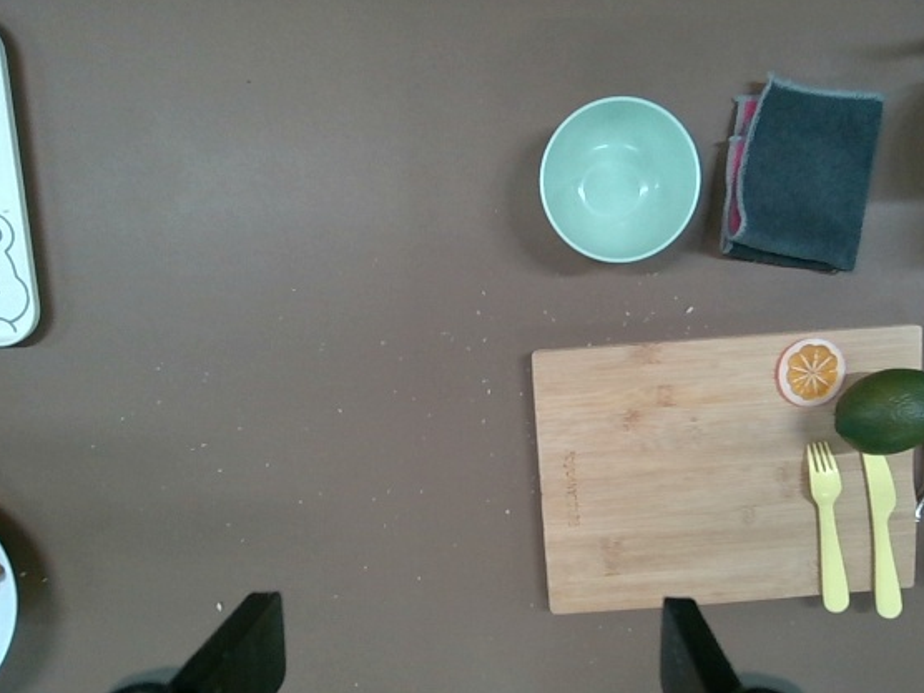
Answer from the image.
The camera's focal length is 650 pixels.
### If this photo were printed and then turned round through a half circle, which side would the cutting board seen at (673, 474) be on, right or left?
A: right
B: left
B: left

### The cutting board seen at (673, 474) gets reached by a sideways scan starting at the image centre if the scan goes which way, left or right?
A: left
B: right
B: right

